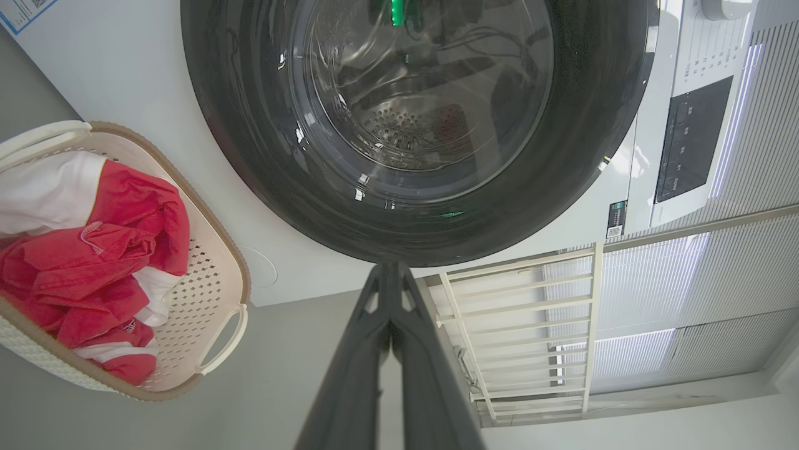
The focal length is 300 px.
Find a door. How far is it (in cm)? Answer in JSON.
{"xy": [249, 156], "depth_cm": 38.2}
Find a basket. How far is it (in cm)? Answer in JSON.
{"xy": [231, 293], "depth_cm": 43.6}
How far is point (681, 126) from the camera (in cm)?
34.1
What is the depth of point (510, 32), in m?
0.33
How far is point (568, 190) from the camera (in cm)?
36.3
